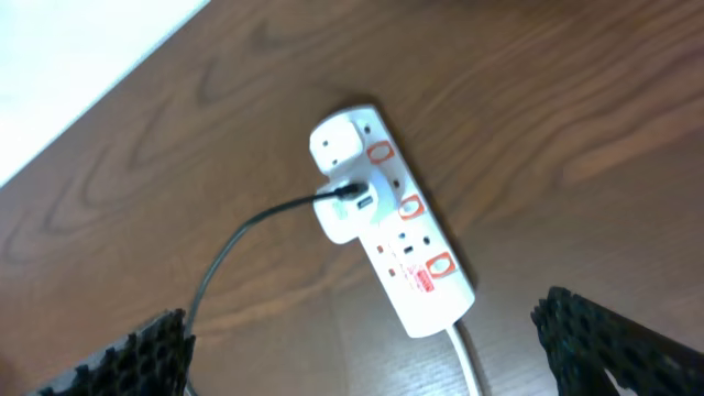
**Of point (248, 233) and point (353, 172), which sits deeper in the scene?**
Probably point (248, 233).

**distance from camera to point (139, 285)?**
It's 45.0 cm away.

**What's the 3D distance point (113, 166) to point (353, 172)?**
My estimate is 35.3 cm.

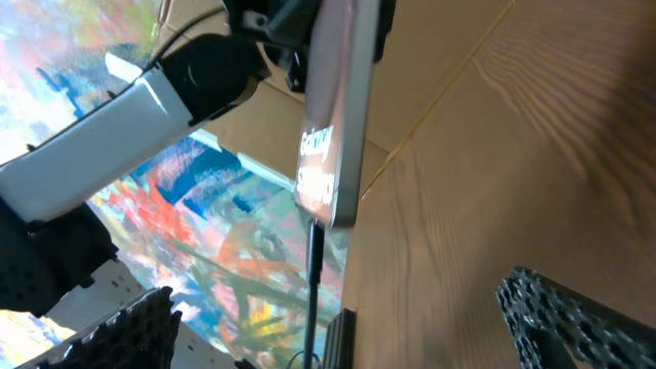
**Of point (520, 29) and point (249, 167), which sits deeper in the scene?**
Probably point (249, 167).

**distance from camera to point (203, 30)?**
It's 71.4 cm away.

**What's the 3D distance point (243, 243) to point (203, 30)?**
My estimate is 62.3 cm.

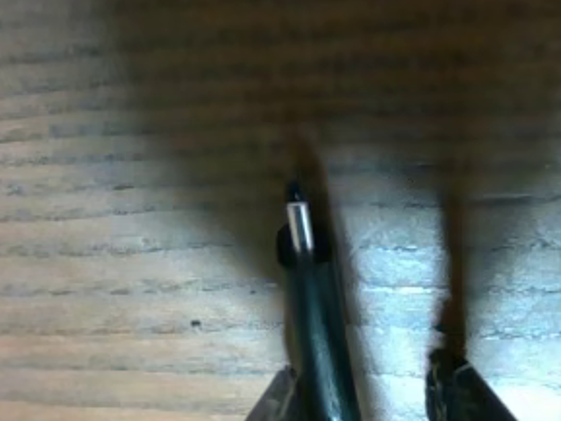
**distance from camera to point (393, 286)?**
It's 8.4 cm away.

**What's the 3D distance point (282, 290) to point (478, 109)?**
My estimate is 3.7 cm.

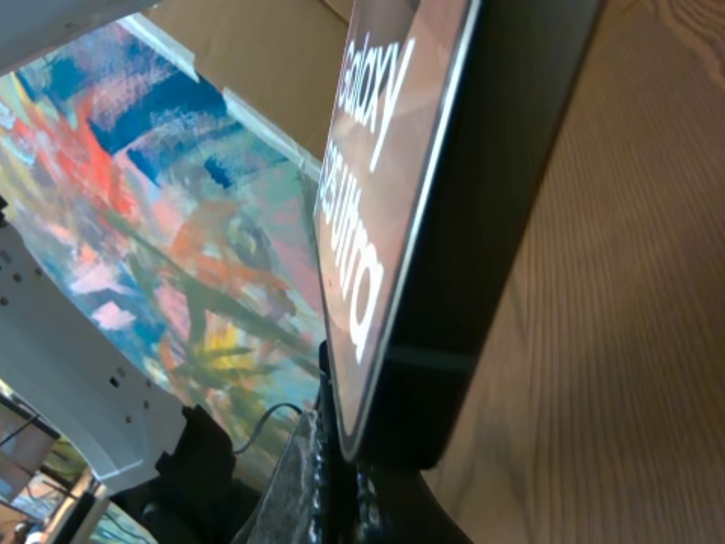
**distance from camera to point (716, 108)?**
It's 36.4 cm away.

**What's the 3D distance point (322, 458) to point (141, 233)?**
My estimate is 109.7 cm.

